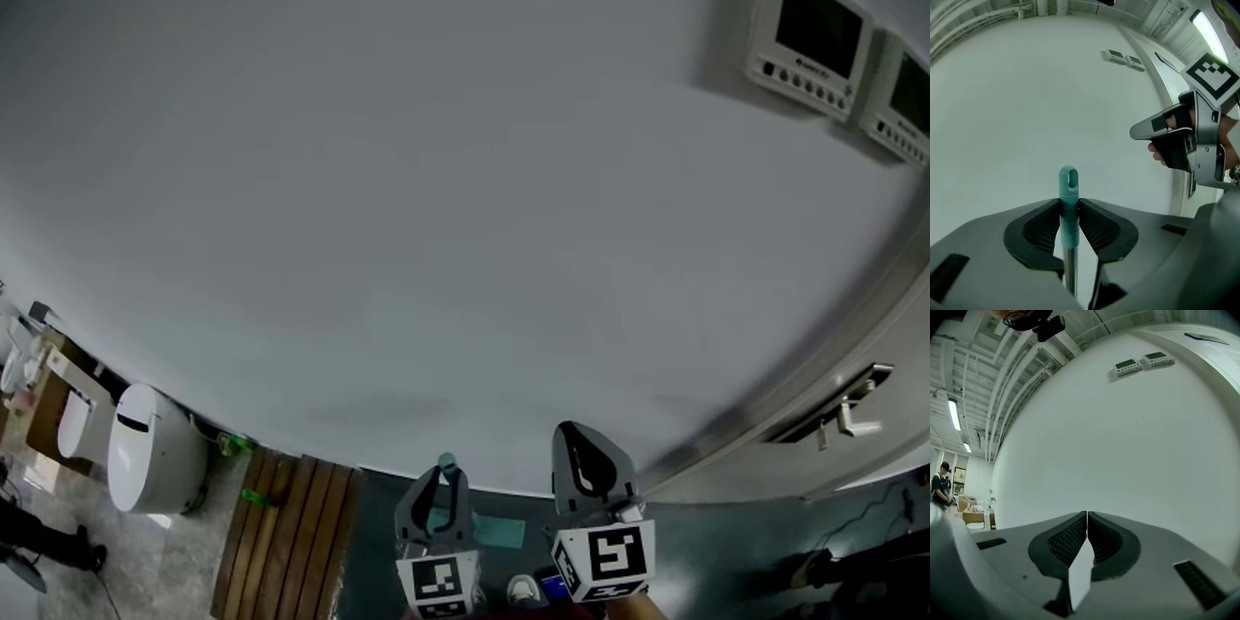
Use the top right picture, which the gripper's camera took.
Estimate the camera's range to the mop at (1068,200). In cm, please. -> around 9.3cm
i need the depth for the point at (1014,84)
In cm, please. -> around 21.2cm
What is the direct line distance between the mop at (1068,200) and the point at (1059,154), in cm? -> around 15.3cm
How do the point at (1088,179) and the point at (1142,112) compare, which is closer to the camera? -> the point at (1088,179)
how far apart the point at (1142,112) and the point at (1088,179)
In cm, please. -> around 30.5cm
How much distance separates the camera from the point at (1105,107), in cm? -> around 27.7cm
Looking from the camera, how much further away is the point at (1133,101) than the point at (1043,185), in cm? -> around 9.9cm
